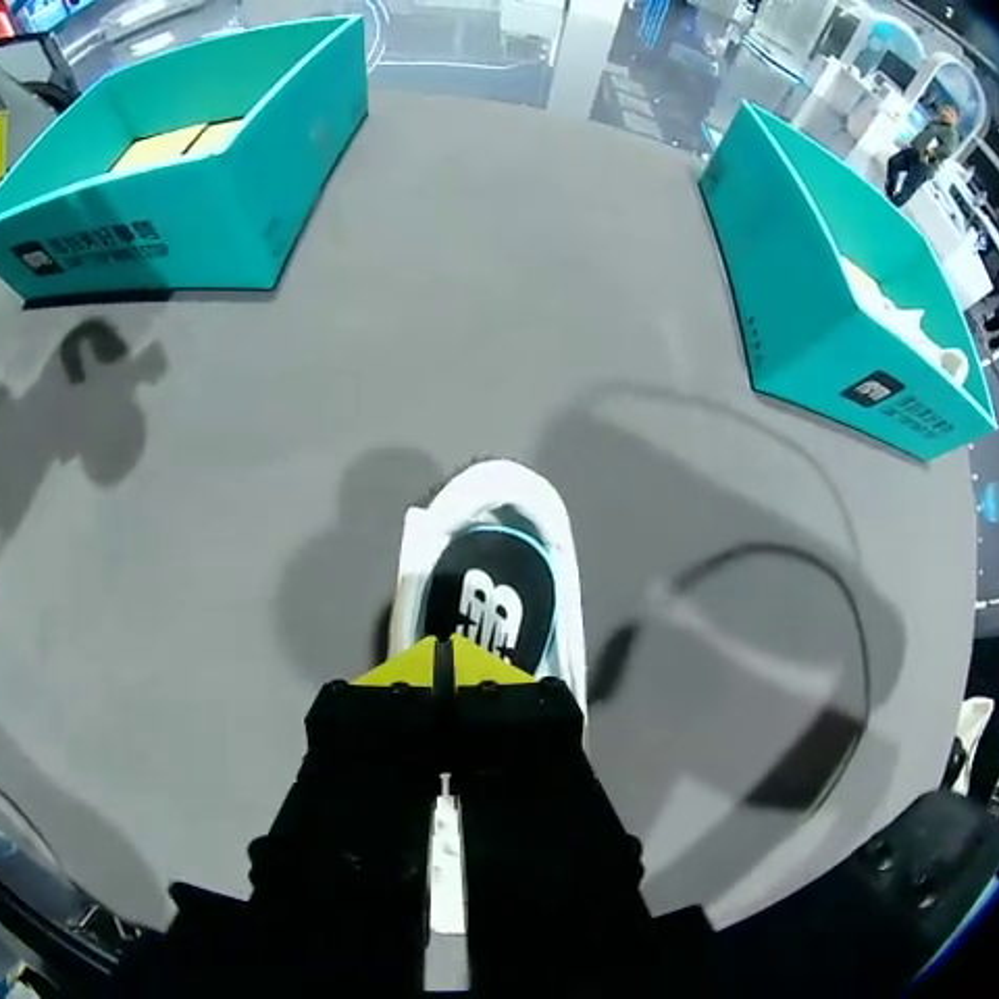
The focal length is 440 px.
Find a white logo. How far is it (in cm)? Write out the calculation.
Position in the image: (492, 608)
Edges: (461, 605), (522, 620)
Apparent size = √((522 - 461)² + (620 - 605)²) = 63 px
Actual size ≈ 2.8 cm
Depth = focal length · actual size / apparent size = 440 · 2.8 / 63 = 19.6 cm
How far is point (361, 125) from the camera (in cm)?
37.3
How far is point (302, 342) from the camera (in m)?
0.30
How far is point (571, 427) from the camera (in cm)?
29.2
